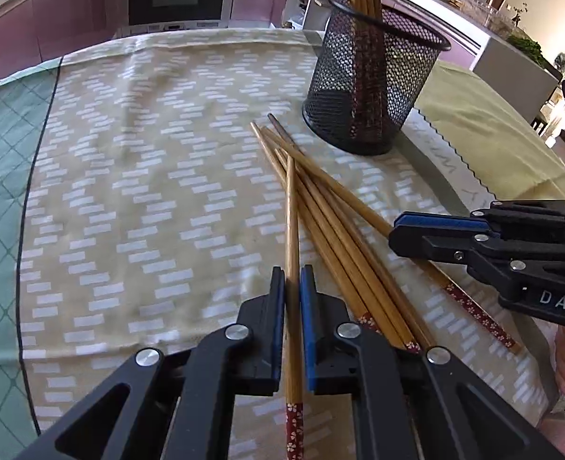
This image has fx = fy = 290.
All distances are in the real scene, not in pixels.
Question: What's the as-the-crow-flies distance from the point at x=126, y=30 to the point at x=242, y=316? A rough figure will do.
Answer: 243 centimeters.

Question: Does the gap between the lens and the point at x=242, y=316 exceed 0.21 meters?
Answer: No.

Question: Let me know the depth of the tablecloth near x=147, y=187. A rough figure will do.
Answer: 15 centimeters.

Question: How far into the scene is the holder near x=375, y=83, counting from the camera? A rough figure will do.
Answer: 16 centimeters.

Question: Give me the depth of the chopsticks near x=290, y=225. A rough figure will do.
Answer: 15 centimeters.

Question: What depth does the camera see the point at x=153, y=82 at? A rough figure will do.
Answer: 20 centimeters.

